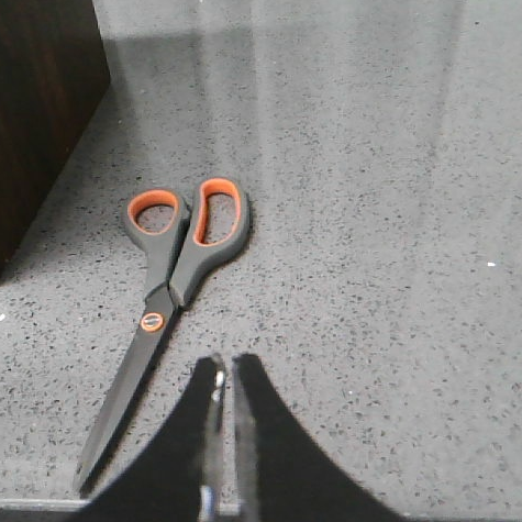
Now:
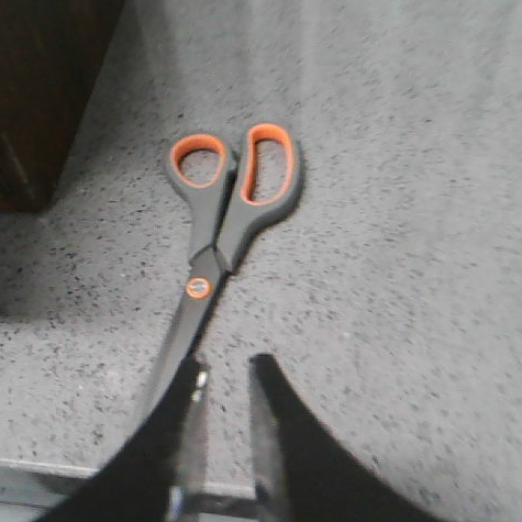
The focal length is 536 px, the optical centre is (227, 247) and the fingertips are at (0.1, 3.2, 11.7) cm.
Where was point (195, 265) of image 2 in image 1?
[149, 303]
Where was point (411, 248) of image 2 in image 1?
[351, 277]
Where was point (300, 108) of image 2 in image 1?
[248, 166]
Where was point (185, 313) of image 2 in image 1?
[139, 346]
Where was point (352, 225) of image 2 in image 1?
[297, 261]
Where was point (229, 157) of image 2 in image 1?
[182, 208]
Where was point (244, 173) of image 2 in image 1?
[196, 220]
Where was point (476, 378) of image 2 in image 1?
[415, 385]
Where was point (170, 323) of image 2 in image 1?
[125, 357]
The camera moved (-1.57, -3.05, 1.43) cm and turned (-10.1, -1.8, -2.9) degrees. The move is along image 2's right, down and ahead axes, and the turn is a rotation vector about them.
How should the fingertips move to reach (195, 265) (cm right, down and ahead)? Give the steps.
Same point in image 1: (149, 303)
Lens distortion: small
Corrected for the turn = (149, 303) rotated by (10.1, 1.8, 2.9) degrees = (166, 205)
Disparity in y = 205 - 265 = -60 px
Pixels from centre = 205 - 247 = -42 px
Depth = (focal length * move down - pixels from centre * move ahead) / disparity = (536 * (-3.05) - (-42) * 1.43) / (-60) = (-1634.8 - (-60.06)) / (-60) = -1574.74 / (-60) = 26.2 cm
Right of the camera = (x - centre x) * depth / focal length = (195 - 227) * 26.2 / 536 = -1.6 cm
Down from the camera = (y - centre y) * depth / focal length = (265 - 247) * 26.2 / 536 = 0.9 cm
From the fingertips = (right, down, depth) - fingertips = (-1.6, 0.9, 26.2) - (0.1, 3.2, 11.7) = (-1.7, -2.3, 14.5) cm
Between the fingers? no
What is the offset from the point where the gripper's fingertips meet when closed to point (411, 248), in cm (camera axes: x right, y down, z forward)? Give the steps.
Same point in image 1: (351, 277)
Lens distortion: small
Corrected for the turn = (351, 277) rotated by (10.1, 1.8, 2.9) degrees = (370, 189)
Disparity in y = 189 - 248 = -59 px
Pixels from centre = 189 - 247 = -58 px
Depth = (focal length * move down - pixels from centre * move ahead) / disparity = (536 * (-3.05) - (-58) * 1.43) / (-59) = (-1634.8 - (-82.94)) / (-59) = -1551.86 / (-59) = 26.3 cm
Right of the camera = (x - centre x) * depth / focal length = (411 - 227) * 26.3 / 536 = 9.0 cm
Down from the camera = (y - centre y) * depth / focal length = (248 - 247) * 26.3 / 536 = 0.0 cm
From the fingertips = (right, down, depth) - fingertips = (9.0, 0.0, 26.3) - (0.1, 3.2, 11.7) = (8.9, -3.2, 14.6) cm
Between the fingers? no
